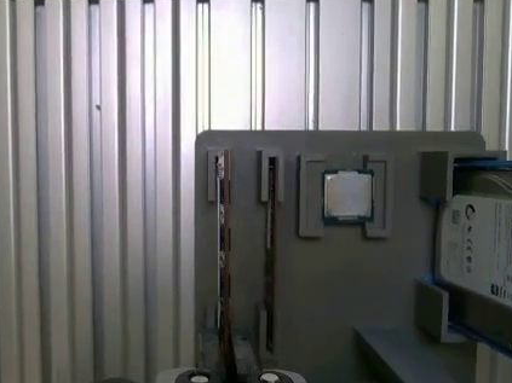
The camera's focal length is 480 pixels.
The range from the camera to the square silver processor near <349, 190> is 32.7 centimetres.
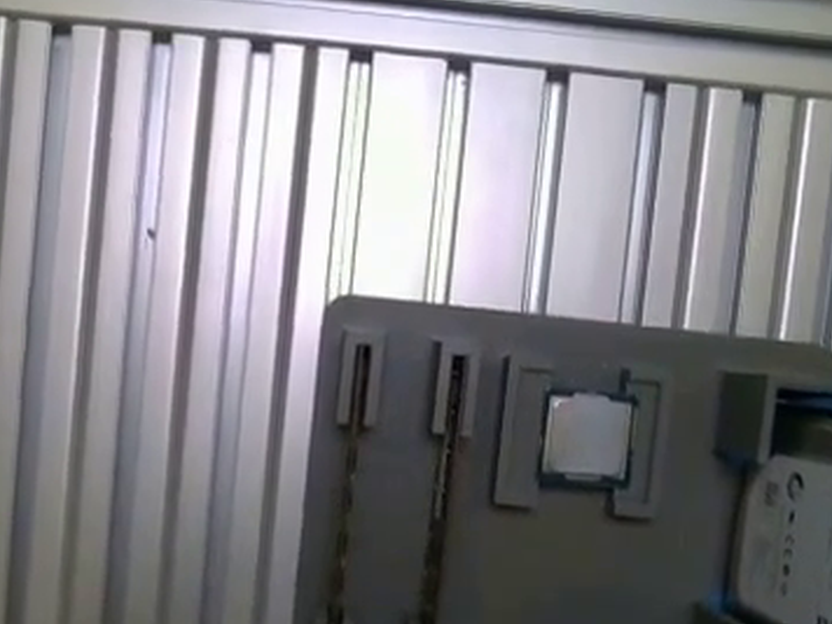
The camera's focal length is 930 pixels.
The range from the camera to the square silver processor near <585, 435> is 35.3 centimetres.
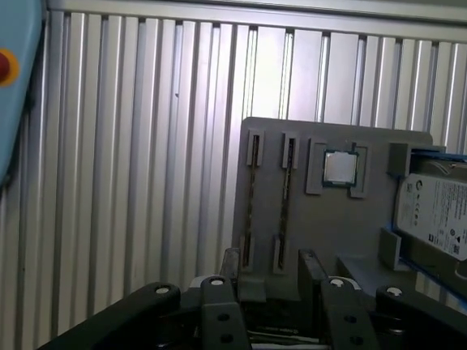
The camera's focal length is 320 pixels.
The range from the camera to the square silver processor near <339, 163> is 32.9 centimetres.
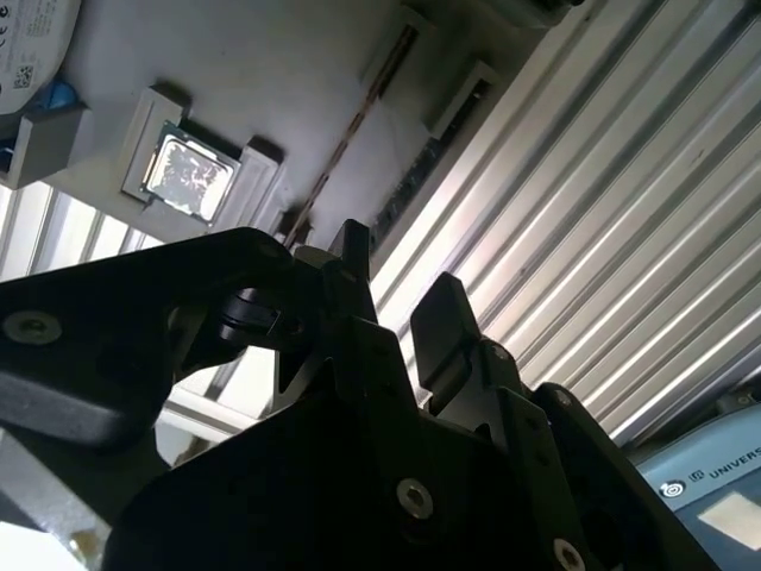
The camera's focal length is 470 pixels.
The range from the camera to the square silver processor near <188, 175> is 21.7 centimetres.
